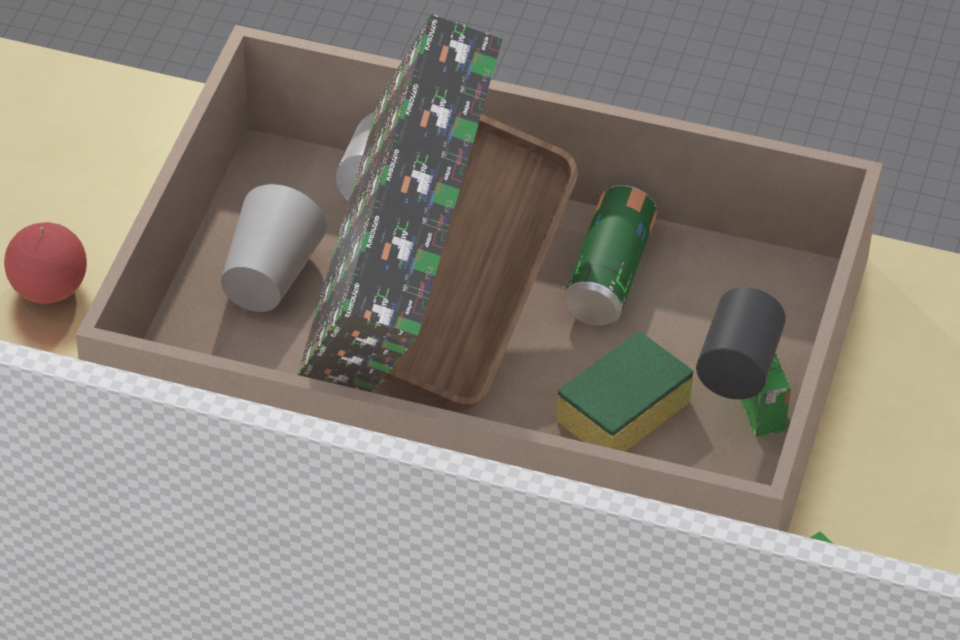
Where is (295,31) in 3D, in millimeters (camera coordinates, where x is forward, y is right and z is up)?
(4266, -244, 381)

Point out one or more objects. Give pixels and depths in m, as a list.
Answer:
- cylinder (741, 343): 2.683 m
- sponge (625, 394): 2.744 m

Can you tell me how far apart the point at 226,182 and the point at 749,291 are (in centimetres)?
52.9

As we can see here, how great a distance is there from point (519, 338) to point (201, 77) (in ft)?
4.777

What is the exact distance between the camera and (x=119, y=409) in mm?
2267

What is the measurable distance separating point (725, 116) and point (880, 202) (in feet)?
0.794

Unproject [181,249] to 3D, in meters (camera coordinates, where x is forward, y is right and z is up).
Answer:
(2.886, -0.267, 0.063)

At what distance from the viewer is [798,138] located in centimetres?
414.5

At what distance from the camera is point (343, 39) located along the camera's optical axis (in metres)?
4.257

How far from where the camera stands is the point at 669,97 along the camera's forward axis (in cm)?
419.3

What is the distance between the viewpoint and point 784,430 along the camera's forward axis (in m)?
2.771

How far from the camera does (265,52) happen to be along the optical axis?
9.632ft

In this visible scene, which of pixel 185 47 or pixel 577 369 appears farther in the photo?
pixel 185 47

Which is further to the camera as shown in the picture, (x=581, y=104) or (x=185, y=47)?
(x=185, y=47)

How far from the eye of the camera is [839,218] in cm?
287.8

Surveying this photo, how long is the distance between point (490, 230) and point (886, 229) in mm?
1320

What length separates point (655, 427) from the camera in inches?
109.03
